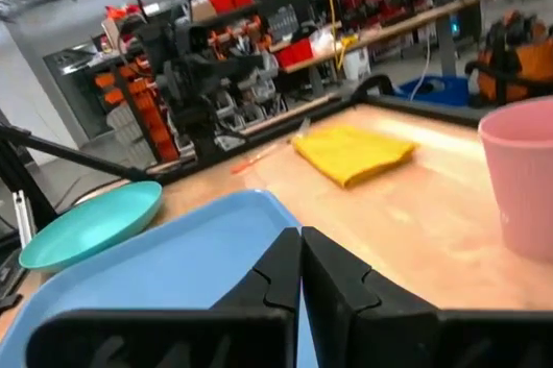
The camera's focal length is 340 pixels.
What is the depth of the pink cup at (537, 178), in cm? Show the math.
Real size ≈ 12.3 cm
Opposite edges: (537, 99), (537, 258)
Size in the image = 258 − 99 = 159 px
Distance = focal length × real size / size in the image = 340 × 12.3 / 159 = 26.3 cm
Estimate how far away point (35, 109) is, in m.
4.697
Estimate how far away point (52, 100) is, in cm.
475.7
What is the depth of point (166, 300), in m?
0.368
